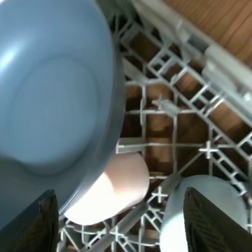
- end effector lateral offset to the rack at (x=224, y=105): 10.9 cm right
